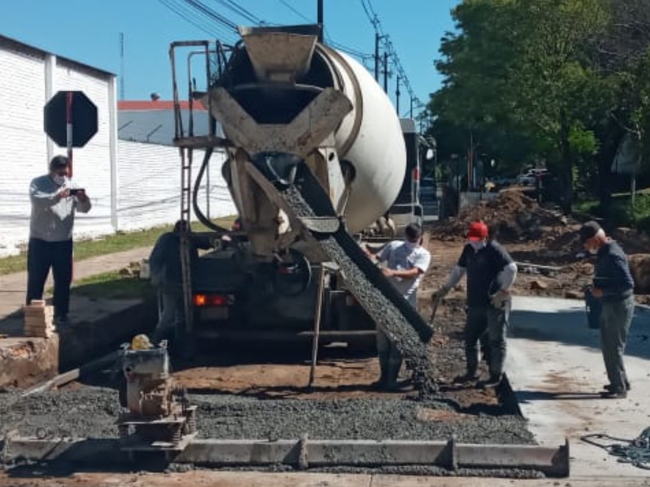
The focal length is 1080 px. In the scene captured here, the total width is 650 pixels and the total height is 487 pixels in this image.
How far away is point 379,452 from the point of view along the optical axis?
24.1ft

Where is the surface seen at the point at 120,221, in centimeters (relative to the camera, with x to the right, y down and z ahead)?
(-598, -65, 3132)

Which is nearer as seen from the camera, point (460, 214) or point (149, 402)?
point (149, 402)

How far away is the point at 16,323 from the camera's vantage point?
12.0 meters

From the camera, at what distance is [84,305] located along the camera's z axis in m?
14.1

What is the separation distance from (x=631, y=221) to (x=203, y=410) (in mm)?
27022

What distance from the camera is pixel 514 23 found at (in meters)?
35.0

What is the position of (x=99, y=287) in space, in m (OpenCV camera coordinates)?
(-3.46, 0.68, 16.43)

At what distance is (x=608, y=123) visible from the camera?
35.6m

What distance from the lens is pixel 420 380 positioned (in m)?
9.43

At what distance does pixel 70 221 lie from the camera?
11678 millimetres

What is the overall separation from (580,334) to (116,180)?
19685 mm

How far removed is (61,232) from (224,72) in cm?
257

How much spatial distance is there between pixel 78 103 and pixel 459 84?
3344 centimetres

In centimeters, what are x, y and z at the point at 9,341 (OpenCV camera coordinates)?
(-312, 97, 1060)

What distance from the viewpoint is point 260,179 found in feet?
32.9

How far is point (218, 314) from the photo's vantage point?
11.2m

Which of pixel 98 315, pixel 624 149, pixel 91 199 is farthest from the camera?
pixel 624 149

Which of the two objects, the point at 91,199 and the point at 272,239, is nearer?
the point at 272,239

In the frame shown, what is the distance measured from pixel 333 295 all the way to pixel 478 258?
1.68 metres

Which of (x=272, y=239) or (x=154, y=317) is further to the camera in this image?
(x=154, y=317)

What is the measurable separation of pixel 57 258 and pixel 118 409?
10.8 feet

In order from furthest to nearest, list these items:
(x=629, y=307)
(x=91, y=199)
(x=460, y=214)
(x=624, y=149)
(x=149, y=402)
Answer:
(x=624, y=149)
(x=460, y=214)
(x=91, y=199)
(x=629, y=307)
(x=149, y=402)
